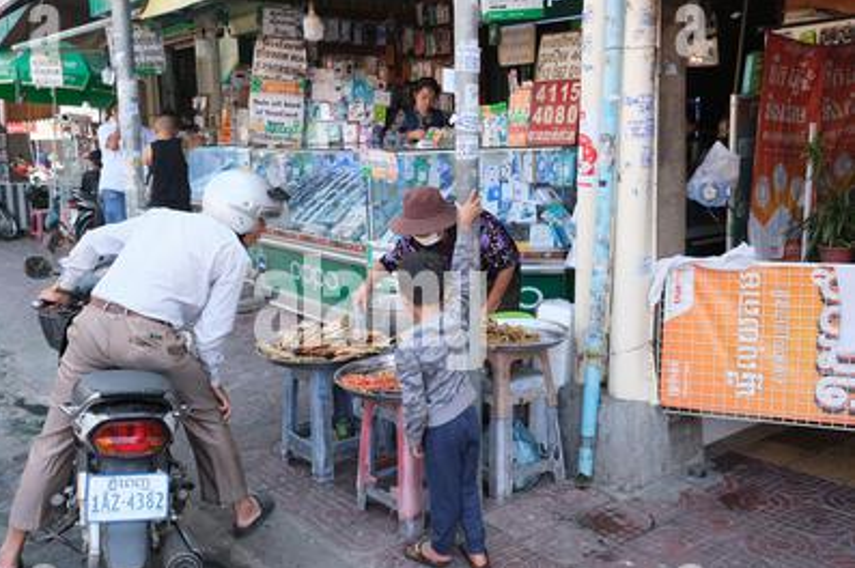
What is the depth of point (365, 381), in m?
4.539
